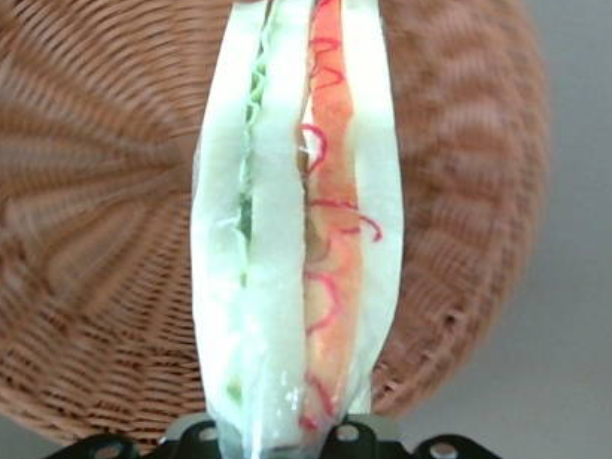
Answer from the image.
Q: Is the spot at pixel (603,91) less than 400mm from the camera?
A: yes
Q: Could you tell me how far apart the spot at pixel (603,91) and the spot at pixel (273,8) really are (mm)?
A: 197mm
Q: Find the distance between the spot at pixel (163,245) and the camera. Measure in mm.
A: 299mm
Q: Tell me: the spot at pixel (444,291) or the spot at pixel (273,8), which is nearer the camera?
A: the spot at pixel (273,8)
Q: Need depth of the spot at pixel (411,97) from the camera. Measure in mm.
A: 271mm
